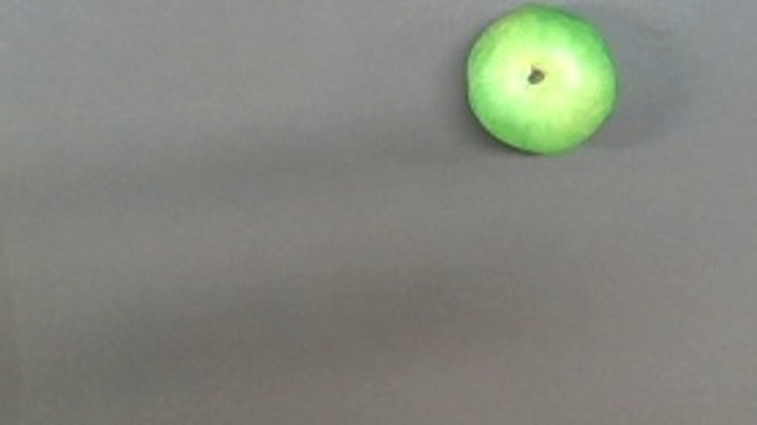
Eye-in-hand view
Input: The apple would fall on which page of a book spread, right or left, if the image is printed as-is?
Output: Right
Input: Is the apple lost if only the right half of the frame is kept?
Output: No
